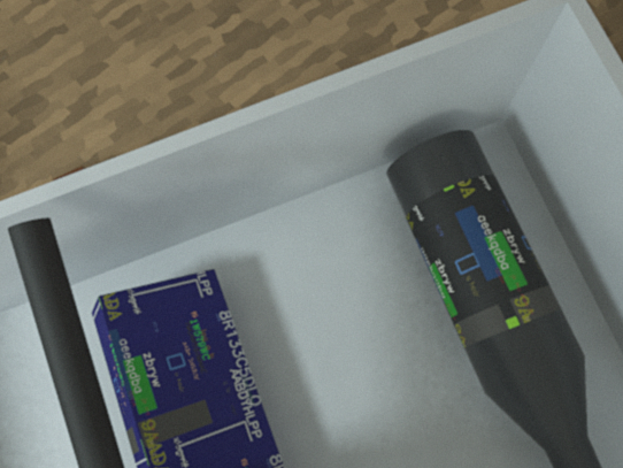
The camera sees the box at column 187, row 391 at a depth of eighteen inches.
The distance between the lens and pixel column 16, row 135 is twenty-three inches.
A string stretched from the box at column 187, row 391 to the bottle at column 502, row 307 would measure nine inches.
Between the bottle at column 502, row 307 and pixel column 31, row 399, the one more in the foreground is the bottle at column 502, row 307.
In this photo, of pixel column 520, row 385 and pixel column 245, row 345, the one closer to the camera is pixel column 520, row 385.
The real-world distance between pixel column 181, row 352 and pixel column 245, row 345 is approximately three inches.
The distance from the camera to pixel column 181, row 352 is eighteen inches.
